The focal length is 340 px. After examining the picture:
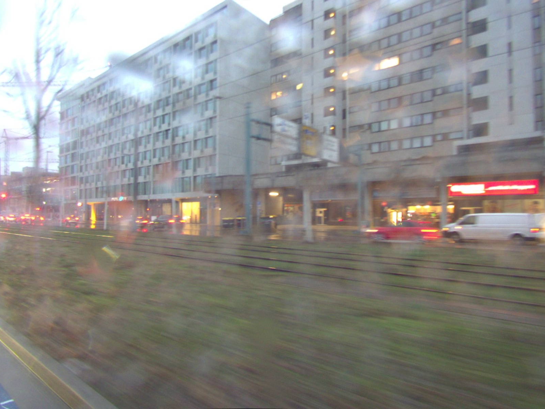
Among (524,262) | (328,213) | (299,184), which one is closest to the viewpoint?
(524,262)

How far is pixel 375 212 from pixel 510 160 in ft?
50.8

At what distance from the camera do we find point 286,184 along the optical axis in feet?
133

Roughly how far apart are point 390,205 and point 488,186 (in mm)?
11898

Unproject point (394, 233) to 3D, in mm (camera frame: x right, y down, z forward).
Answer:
(7544, 1758, 21757)

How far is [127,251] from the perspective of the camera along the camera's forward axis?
12.3 meters

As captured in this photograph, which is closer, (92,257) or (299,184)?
(92,257)

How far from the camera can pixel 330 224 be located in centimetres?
4478

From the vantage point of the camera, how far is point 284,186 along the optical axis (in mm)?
40681

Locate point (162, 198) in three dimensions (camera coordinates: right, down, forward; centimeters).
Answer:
(-1917, -99, 5793)

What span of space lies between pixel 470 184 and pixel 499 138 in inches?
267

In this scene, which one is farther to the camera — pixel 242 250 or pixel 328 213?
pixel 328 213

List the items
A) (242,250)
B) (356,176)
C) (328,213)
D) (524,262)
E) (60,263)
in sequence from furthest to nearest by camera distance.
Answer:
(328,213) → (356,176) → (242,250) → (524,262) → (60,263)

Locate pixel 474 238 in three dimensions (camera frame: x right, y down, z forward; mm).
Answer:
(13407, 2220, 23686)

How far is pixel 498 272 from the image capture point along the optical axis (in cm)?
849

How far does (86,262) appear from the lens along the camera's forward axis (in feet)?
30.7

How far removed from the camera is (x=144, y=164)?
203 feet

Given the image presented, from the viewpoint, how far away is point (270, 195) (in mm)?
54068

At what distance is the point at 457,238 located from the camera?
24490 mm

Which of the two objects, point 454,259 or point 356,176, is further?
point 356,176

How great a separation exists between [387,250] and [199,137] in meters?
44.0

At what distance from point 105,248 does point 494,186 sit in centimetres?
3008

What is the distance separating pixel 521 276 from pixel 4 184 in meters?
59.1
